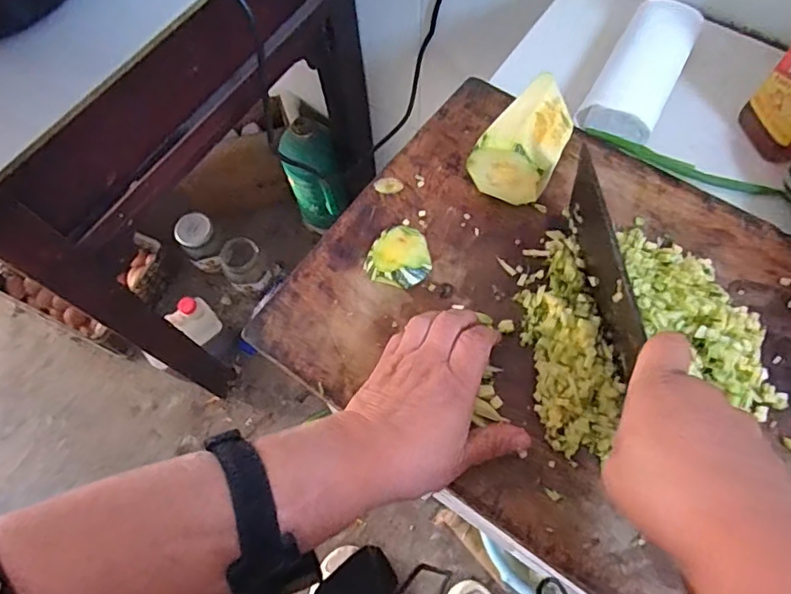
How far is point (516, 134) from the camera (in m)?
0.398
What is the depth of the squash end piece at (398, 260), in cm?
41.9
